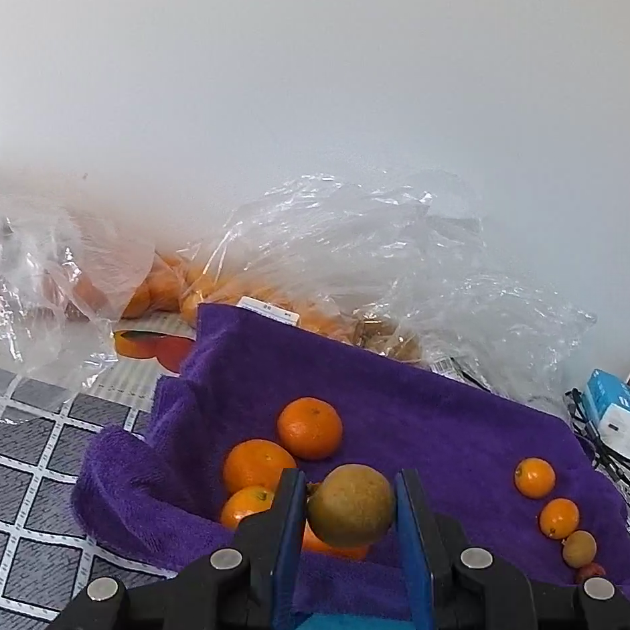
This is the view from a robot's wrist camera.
If this photo were printed on clear film and viewed from the front, would the dull orange fruit located at (256, 462) be on the left or right of the brownish-green round fruit located at (353, 504)? left
To move the blue-and-white charger box located at (617, 414) farther from the middle of the picture, which way would it have to go, right or left? right
Which way must the camera pan, left or right, for the purple towel located at (148, 498) to leave the frame without ever passing the middle? right
Moving sideways, through which edge could the purple towel located at (148, 498) leave the frame only after the longer trip: right or left? right
